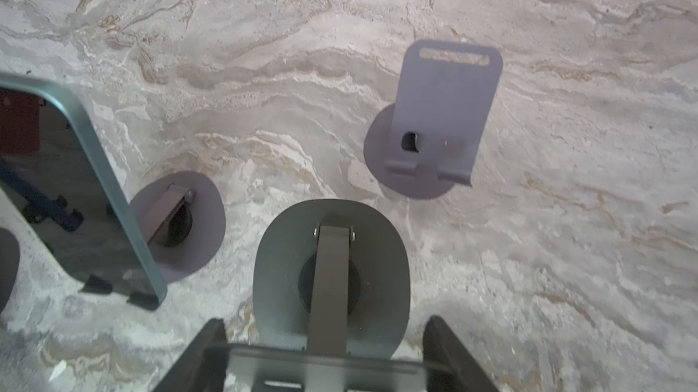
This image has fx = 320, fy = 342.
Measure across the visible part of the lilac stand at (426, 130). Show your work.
Actual span ≈ 11.8 cm
Opposite edges: (408, 197), (451, 41)
Apparent span = sqrt((451 - 408)^2 + (197 - 41)^2) = 162 px
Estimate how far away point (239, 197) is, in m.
0.27
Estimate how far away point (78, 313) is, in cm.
23.8
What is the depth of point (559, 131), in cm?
27.6
